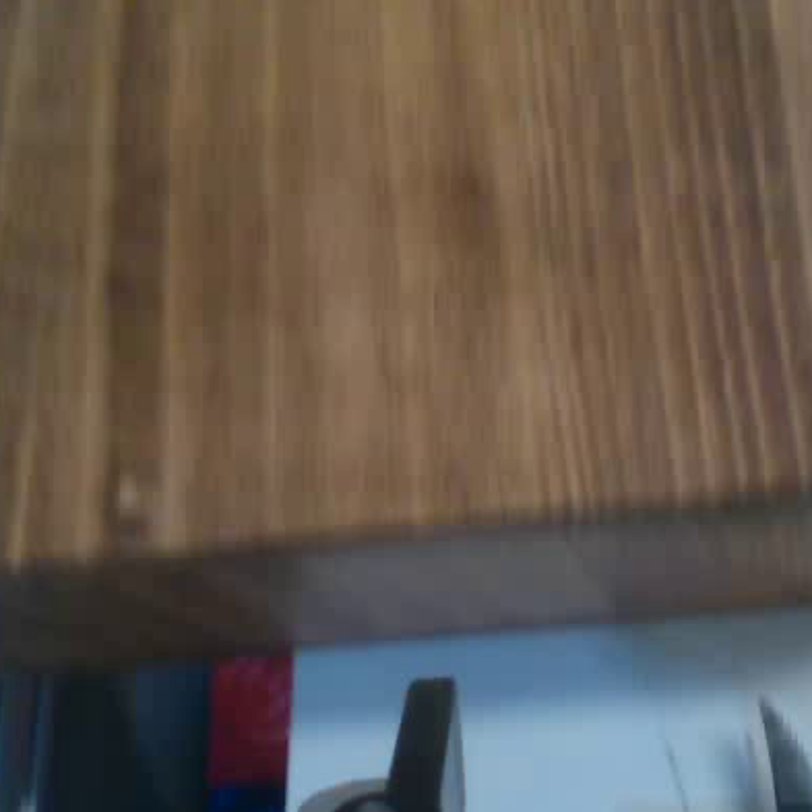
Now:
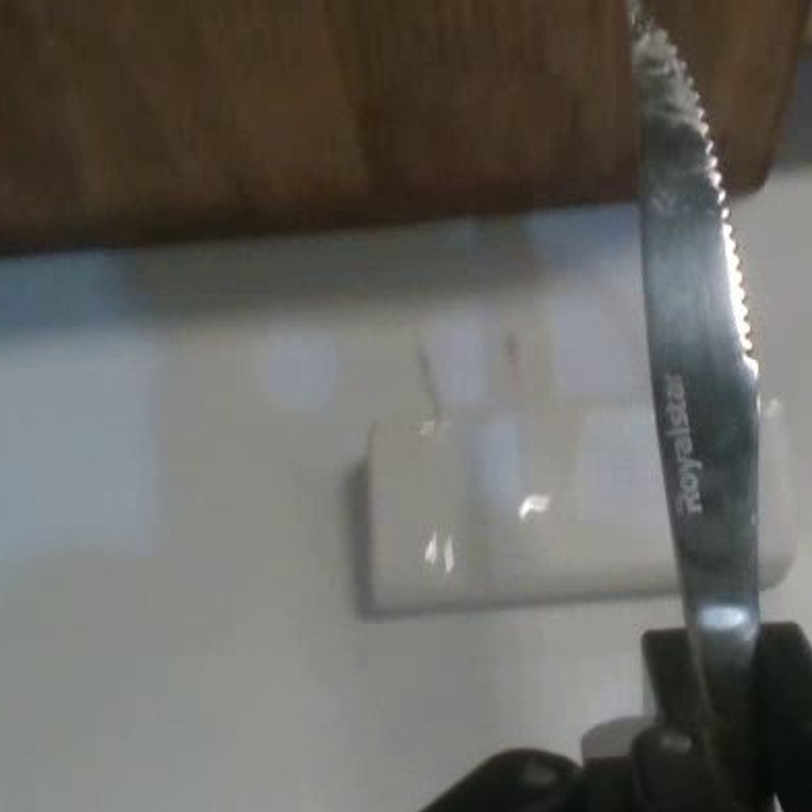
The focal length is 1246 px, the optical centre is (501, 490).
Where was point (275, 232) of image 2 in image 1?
[536, 626]
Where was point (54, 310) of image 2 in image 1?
[353, 695]
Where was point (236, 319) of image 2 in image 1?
[505, 707]
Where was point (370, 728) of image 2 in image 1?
out of view
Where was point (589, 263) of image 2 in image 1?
out of view
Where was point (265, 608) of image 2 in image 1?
out of view
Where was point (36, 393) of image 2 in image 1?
[343, 775]
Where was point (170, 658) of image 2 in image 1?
out of view
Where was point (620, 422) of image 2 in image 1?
out of view
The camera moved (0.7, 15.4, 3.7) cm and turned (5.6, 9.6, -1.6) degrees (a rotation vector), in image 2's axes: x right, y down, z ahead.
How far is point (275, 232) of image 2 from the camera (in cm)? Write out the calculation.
Same point in image 1: (536, 626)
Lens distortion: small
With the camera's turn undone = (536, 626) rotated by (-5.6, -9.6, 1.6) degrees = (319, 751)
Parallax in y = 751 − 232 = 519 px
Pixels from centre = 751 − 490 = 261 px
Depth = (focal length × move down − pixels from centre × move ahead) ÷ parallax = (1246 × 15.4 − 261 × 3.7) ÷ 519 = (19188.4 − 965.7) ÷ 519 = 18222.7 ÷ 519 = 35.1 cm
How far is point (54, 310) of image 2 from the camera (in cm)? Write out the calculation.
Same point in image 1: (353, 695)
Lens distortion: small
With the camera's turn undone = (353, 695) rotated by (-5.6, -9.6, 1.6) degrees = (121, 825)
Parallax in y = 825 − 310 = 515 px
Pixels from centre = 825 − 490 = 335 px
Depth = (focal length × move down − pixels from centre × move ahead) ÷ parallax = (1246 × 15.4 − 335 × 3.7) ÷ 515 = (19188.4 − 1239.5) ÷ 515 = 17948.9 ÷ 515 = 34.9 cm
